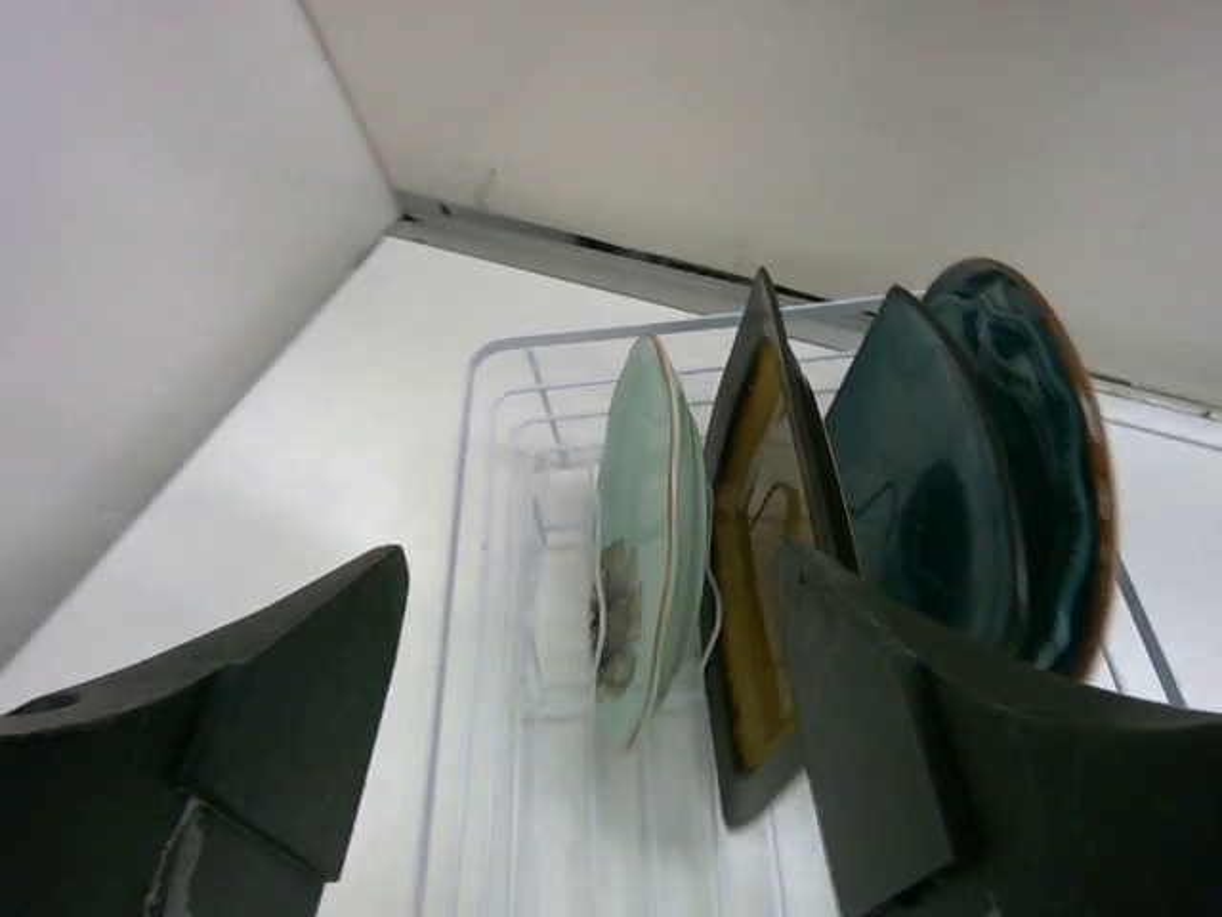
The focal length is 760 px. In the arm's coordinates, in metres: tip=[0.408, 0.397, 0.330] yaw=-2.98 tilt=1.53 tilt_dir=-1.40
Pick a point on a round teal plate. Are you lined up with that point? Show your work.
Round teal plate: at (1032, 430)
Going straight down, the gripper lands at: (688, 853)
Offset right in the picture ~ 0.141 m
Offset up in the picture ~ 0.094 m
Picture right, in the arm's axes = (cos(yaw), sin(yaw)) = (cos(-2.98), sin(-2.98)) = (-0.987, -0.161)
Picture up, in the arm's axes = (-sin(yaw), cos(yaw)) = (0.161, -0.987)
Move = offset right * picture right + offset up * picture up = 0.141 * (-0.987, -0.161) + 0.094 * (0.161, -0.987) = (-0.124, -0.115) m
Target = tip + move = (0.408, 0.397) + (-0.124, -0.115) = (0.284, 0.282) m
Distance to move = sqrt((-0.124)**2 + (-0.115)**2) = 0.169 m
Lined up (within 0.02 m)? 0.169 >= 0.02, so no
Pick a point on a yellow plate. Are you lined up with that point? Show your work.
Yellow plate: at (760, 518)
Going straight down, the gripper lands at: (688, 853)
Offset right in the picture ~ 0.048 m
Offset up in the picture ~ 0.110 m
Picture right, in the arm's axes = (cos(yaw), sin(yaw)) = (cos(-2.98), sin(-2.98)) = (-0.987, -0.161)
Picture up, in the arm's axes = (-sin(yaw), cos(yaw)) = (0.161, -0.987)
Move = offset right * picture right + offset up * picture up = 0.048 * (-0.987, -0.161) + 0.110 * (0.161, -0.987) = (-0.030, -0.116) m
Target = tip + move = (0.408, 0.397) + (-0.030, -0.116) = (0.378, 0.281) m
Distance to move = sqrt((-0.030)**2 + (-0.116)**2) = 0.120 m
Lined up (within 0.02 m)? 0.120 >= 0.02, so no
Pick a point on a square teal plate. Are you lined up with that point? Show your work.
Square teal plate: at (917, 476)
Going straight down, the gripper lands at: (688, 853)
Offset right in the picture ~ 0.112 m
Offset up in the picture ~ 0.108 m
Picture right, in the arm's axes = (cos(yaw), sin(yaw)) = (cos(-2.98), sin(-2.98)) = (-0.987, -0.161)
Picture up, in the arm's axes = (-sin(yaw), cos(yaw)) = (0.161, -0.987)
Move = offset right * picture right + offset up * picture up = 0.112 * (-0.987, -0.161) + 0.108 * (0.161, -0.987) = (-0.093, -0.125) m
Target = tip + move = (0.408, 0.397) + (-0.093, -0.125) = (0.315, 0.272) m
Distance to move = sqrt((-0.093)**2 + (-0.125)**2) = 0.156 m
Lined up (within 0.02 m)? 0.156 >= 0.02, so no
